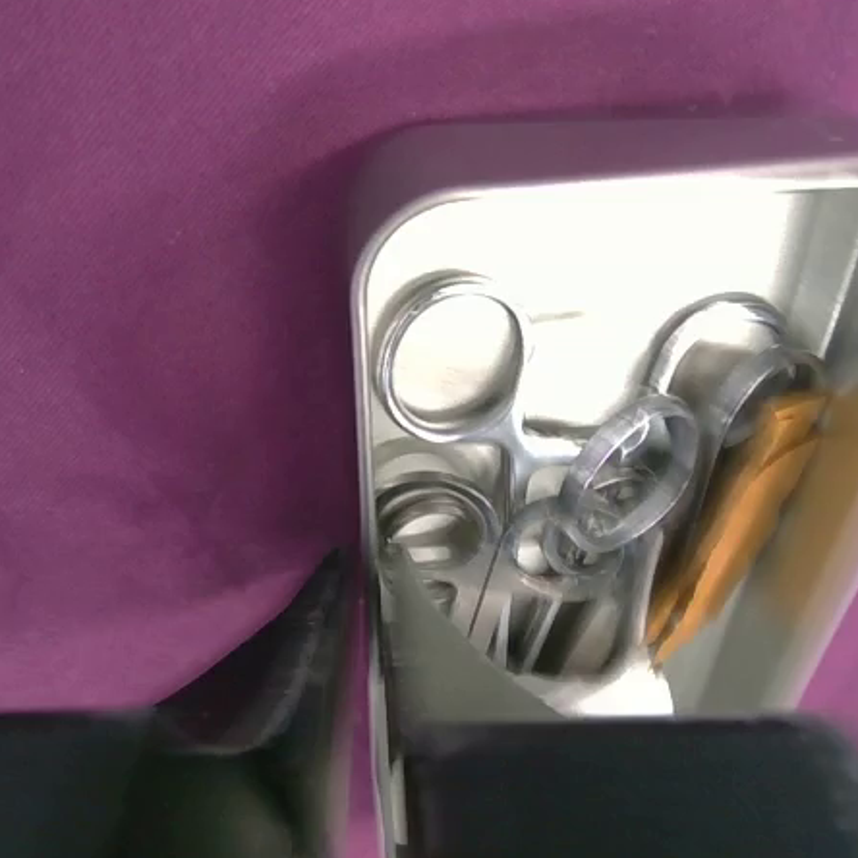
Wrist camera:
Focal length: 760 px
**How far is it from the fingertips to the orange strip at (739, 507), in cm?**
about 7.0 cm

